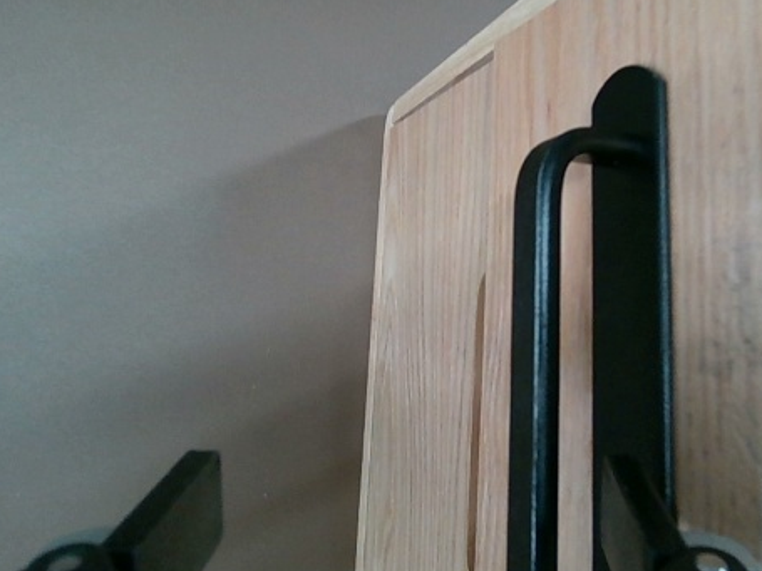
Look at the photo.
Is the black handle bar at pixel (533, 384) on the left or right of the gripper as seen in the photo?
right

